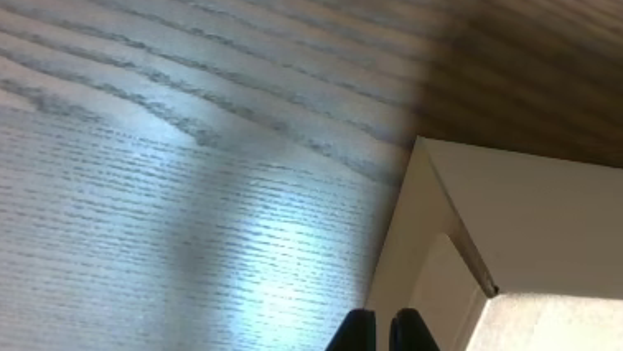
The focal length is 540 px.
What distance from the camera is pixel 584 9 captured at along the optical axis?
0.208m

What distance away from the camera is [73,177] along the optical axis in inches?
9.39

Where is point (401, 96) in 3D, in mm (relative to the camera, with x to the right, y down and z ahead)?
(39, -34, 225)

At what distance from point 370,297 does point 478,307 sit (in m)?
0.123

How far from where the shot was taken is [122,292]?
271 mm

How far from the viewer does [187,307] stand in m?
0.277

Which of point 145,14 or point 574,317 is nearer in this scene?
point 574,317

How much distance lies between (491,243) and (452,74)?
82 millimetres

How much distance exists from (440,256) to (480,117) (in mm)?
73

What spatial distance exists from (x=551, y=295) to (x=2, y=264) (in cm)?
23.3

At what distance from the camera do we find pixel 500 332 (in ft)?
0.516

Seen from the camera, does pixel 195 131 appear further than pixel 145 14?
Yes

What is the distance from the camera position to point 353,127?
23.2 centimetres

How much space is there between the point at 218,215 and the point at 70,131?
70 millimetres

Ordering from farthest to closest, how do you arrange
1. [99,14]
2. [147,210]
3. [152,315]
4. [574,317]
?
[152,315] → [147,210] → [99,14] → [574,317]

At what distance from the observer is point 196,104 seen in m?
0.224

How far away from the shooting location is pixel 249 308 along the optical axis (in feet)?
0.918

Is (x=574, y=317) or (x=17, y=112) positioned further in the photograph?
(x=17, y=112)

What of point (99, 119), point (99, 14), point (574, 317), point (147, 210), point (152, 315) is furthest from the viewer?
point (152, 315)

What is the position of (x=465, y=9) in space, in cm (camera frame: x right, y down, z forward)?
(6.2, -6.7, 20.7)

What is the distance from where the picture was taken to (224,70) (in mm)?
217

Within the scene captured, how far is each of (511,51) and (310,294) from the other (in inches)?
6.02

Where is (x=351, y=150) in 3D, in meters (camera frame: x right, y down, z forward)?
(0.018, -0.011, 0.237)
